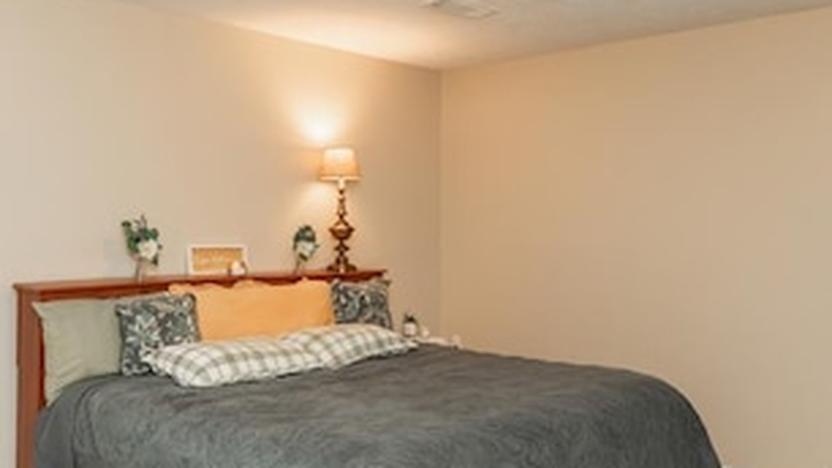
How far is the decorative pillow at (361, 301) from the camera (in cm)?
471.1
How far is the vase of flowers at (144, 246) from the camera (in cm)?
412.9
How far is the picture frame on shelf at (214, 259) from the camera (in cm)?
454.3
